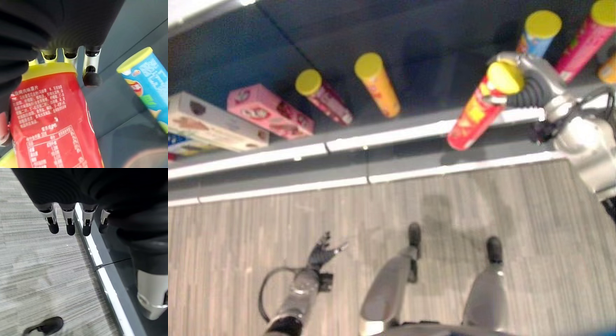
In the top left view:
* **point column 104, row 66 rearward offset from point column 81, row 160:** 32.4 centimeters.
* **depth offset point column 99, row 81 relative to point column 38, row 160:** 5.7 centimeters.
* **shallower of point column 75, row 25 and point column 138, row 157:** Point column 75, row 25.
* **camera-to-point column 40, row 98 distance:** 8.3 centimeters.
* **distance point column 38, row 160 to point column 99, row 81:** 9.5 centimeters.
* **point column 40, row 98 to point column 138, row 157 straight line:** 30.9 centimeters.
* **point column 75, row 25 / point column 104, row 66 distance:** 35.4 centimeters.
